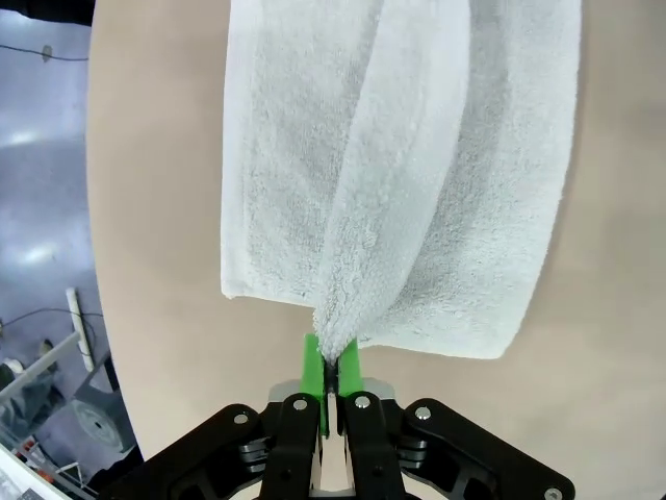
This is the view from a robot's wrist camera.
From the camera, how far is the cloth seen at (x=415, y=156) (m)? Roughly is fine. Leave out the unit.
0.17

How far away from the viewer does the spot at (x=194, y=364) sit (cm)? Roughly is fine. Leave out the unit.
27

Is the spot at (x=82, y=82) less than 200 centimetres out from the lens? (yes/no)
yes

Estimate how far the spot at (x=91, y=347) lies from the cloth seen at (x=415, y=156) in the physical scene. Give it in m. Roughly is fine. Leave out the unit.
2.04

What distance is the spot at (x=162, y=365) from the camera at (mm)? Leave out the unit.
280

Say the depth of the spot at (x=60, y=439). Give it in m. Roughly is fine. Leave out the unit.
2.21

